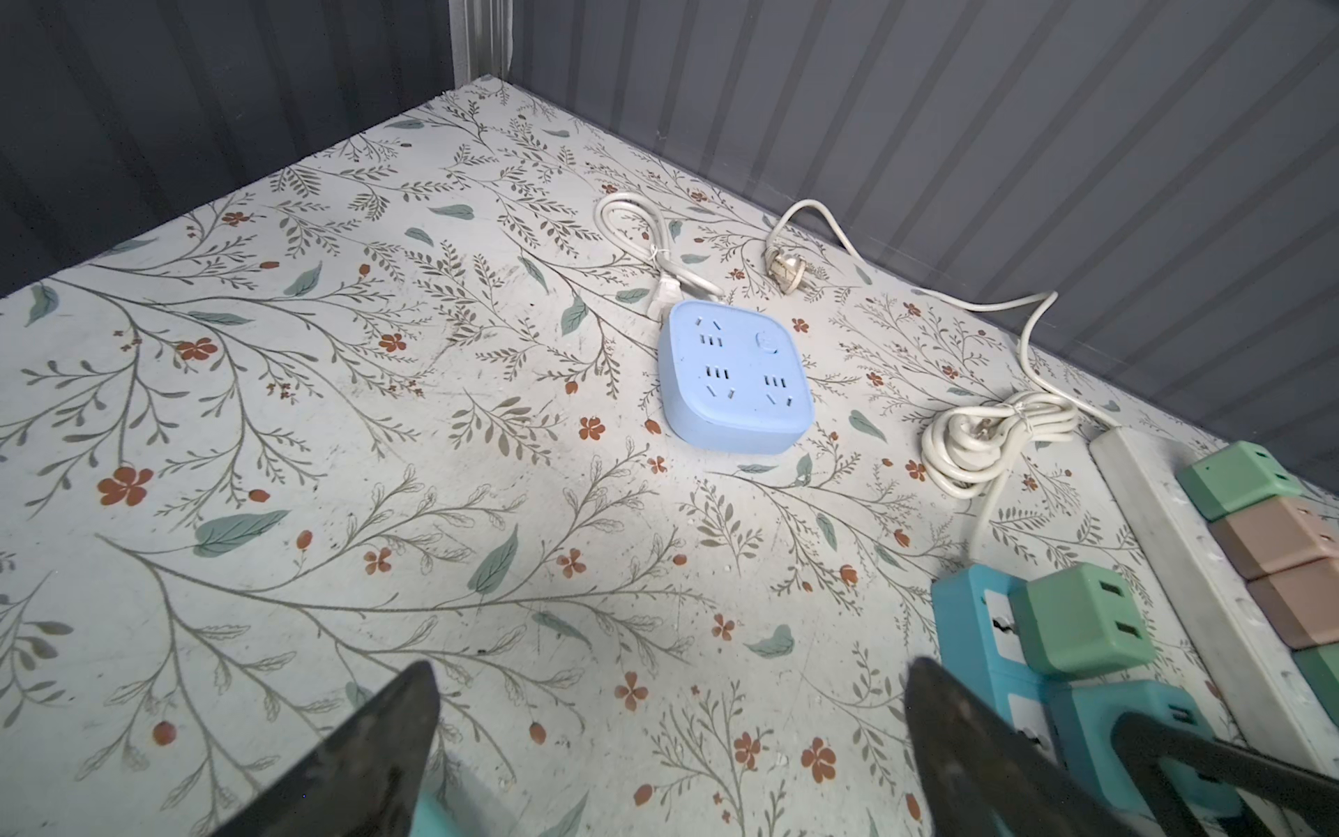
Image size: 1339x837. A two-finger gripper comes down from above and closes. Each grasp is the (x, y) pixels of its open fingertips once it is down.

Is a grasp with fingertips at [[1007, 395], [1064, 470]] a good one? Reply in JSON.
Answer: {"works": false, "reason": "off_balance"}

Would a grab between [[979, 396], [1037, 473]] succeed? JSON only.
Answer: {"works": true}

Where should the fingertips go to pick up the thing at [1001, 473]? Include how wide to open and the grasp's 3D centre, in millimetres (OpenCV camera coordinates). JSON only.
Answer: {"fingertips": [[970, 401], [1022, 490]], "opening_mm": 78, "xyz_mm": [258, 18, 374]}

